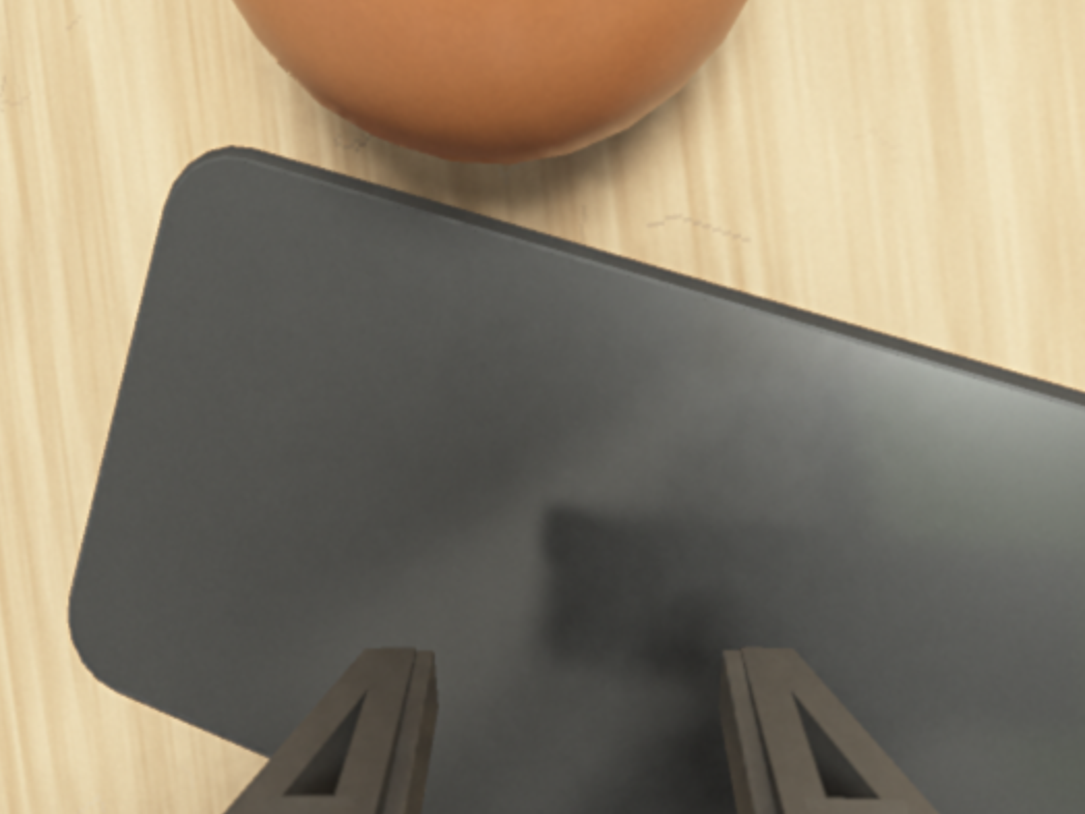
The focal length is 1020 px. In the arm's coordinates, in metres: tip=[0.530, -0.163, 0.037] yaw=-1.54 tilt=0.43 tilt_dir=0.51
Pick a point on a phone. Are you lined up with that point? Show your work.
Phone: at (632, 529)
Where the gripper would land: (628, 589)
Offset right in the image ≈ 0.000 m
Offset up in the image ≈ 0.007 m
Image right, in the arm's axes = (cos(yaw), sin(yaw)) = (cos(-1.54), sin(-1.54)) = (0.031, -1.000)
Image up, in the arm's axes = (-sin(yaw), cos(yaw)) = (1.000, 0.031)
Move = offset right × image right + offset up × image up = 0.000 × (0.031, -1.000) + 0.007 × (1.000, 0.031) = (0.007, 0.000) m
Goal = tip + move = (0.530, -0.163) + (0.007, 0.000) = (0.537, -0.163) m
Length of the move = √(0.007² + 0.000²) = 0.007 m
Lined up (within 0.02 m)? 0.007 < 0.02, so yes
